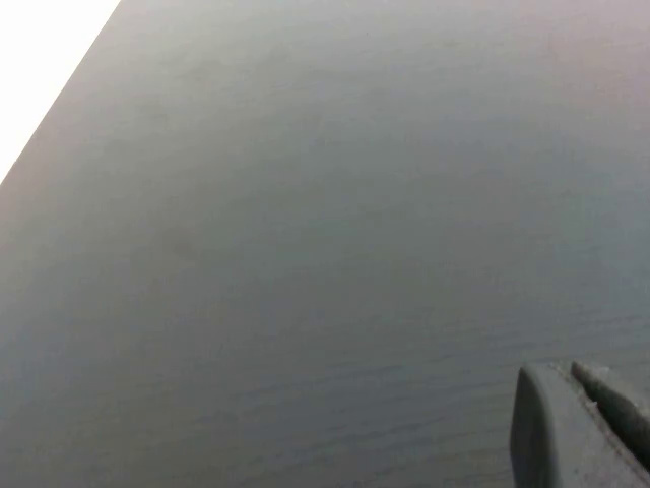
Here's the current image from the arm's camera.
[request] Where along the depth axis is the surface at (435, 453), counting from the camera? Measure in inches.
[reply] 5.3 inches
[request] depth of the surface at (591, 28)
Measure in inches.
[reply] 11.4 inches
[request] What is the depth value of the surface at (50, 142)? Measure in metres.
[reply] 0.283 metres
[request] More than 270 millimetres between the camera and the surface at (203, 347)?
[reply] No
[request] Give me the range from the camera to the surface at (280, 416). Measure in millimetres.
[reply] 149 millimetres
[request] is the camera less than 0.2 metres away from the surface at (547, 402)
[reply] Yes
